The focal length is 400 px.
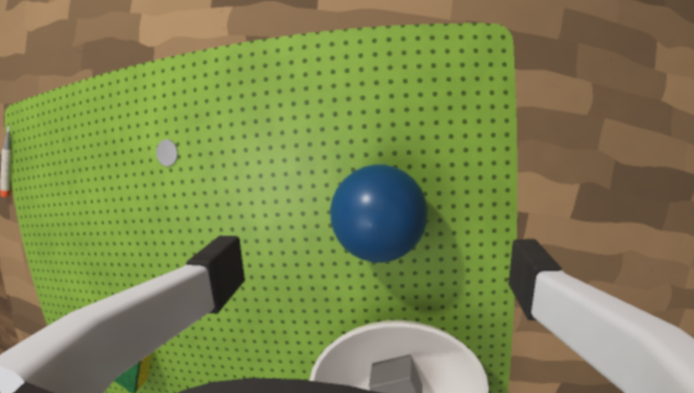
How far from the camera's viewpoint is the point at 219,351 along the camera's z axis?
14.71 inches

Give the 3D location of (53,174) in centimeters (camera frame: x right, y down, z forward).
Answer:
(-32.7, -2.6, 36.8)

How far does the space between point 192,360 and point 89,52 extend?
0.327 m

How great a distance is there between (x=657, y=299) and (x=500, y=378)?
0.175m

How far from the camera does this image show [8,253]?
0.409m

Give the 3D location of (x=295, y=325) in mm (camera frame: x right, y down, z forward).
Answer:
(-49, 116, 353)

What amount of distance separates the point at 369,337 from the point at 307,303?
0.203 feet

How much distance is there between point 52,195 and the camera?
37.4 centimetres

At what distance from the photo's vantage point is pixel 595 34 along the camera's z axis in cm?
26.3

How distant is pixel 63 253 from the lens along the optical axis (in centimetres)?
38.6

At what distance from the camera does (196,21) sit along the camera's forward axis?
12.31 inches

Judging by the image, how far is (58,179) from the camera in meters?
0.368

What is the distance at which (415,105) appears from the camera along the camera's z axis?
29.9 cm
